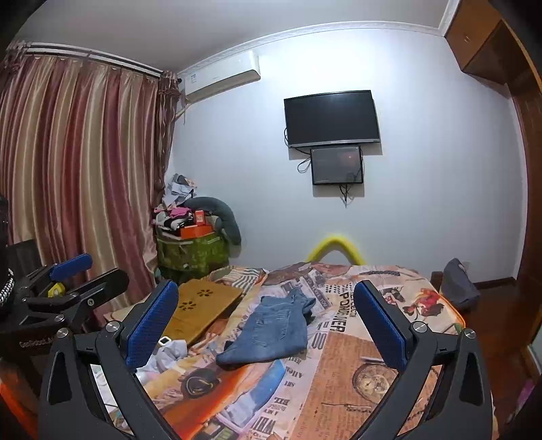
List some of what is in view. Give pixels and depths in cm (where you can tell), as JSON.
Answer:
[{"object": "wooden lap board", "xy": [200, 309], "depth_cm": 80.9}, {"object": "dark bag", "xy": [457, 284]}]

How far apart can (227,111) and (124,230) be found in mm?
1438

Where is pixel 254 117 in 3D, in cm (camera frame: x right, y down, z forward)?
(-10.1, -95.1, 170.3)

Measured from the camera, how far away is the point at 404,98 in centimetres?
117.8

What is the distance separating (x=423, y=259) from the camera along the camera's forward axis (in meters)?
1.369

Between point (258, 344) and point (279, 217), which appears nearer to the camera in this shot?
point (258, 344)

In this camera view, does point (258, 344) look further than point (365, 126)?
No

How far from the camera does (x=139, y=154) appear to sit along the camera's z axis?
168.0cm

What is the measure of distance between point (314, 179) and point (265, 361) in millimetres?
1358

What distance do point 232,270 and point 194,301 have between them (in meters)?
0.435

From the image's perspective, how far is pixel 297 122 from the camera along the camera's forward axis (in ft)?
4.969

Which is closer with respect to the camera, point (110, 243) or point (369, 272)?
point (369, 272)

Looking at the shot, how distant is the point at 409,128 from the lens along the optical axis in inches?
48.31

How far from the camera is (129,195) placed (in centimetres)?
157.5

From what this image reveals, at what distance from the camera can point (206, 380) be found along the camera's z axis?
414 mm

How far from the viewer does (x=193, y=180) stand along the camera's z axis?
6.788 feet

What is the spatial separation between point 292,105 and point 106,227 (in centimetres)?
179.2

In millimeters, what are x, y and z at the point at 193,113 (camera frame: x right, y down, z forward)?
(-788, -1201, 1955)
